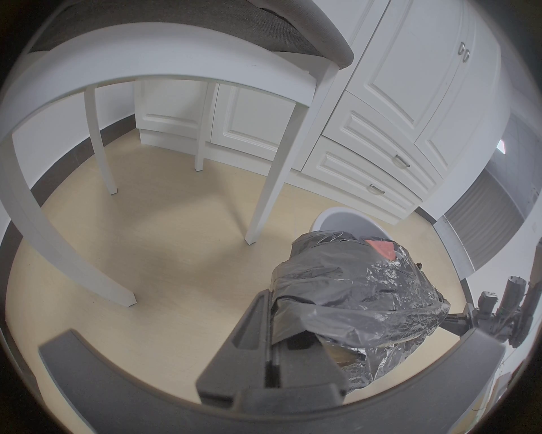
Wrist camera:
straight-line distance the surface at [177, 317] to the surface at [209, 247] = 7.0 inches
distance the surface at [341, 266] to the surface at [233, 213] = 15.3 inches
depth of the surface at [177, 317] = 9.1 inches
excess range of the surface at [211, 231] relative to the surface at [341, 266] = 10.9 inches
the surface at [248, 243] distance from the surface at [236, 233] = 1.7 inches
estimated depth of the surface at [209, 247] = 13.9 inches
